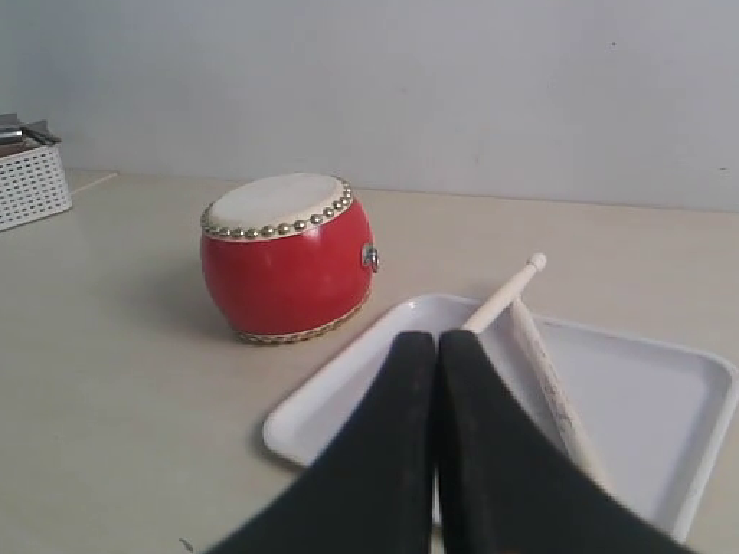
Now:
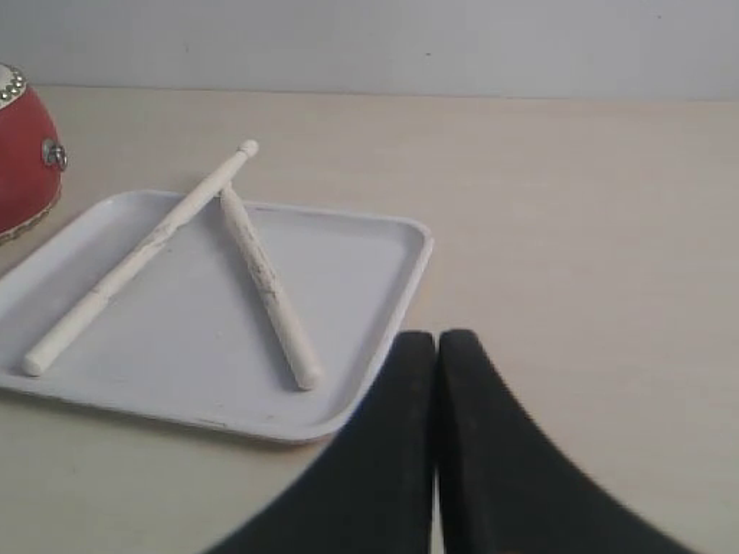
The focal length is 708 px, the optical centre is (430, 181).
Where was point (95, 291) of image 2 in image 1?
hidden
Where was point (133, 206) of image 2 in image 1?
[431, 309]
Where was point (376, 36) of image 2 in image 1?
[665, 150]
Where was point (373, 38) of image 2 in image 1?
[662, 152]
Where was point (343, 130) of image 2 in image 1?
[628, 245]
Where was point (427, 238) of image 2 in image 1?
[734, 377]
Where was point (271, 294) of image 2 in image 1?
[566, 419]
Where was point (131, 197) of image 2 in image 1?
[430, 301]
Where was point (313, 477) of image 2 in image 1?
on the gripper
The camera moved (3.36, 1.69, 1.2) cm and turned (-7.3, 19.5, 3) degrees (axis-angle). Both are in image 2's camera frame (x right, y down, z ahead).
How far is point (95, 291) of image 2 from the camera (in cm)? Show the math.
Match in image 1: hidden, so can't triangulate
Estimated depth ≈ 43.2 cm
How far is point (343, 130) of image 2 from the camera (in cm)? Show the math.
Match in image 1: (628, 245)
Lens distortion: small
With the camera's turn undone = (628, 245) rotated by (7.3, -19.5, -3) degrees = (382, 149)
Shift in x = 382 − 343 = 39 px
Pixels from centre = 382 − 430 = -48 px
Depth = (focal length × move right − pixels from centre × move ahead) ÷ shift = (708 × 3.36 − (-48) × 1.2) ÷ 39 = (2378.88 − (-57.6)) ÷ 39 = 2436.48 ÷ 39 = 62.5 cm
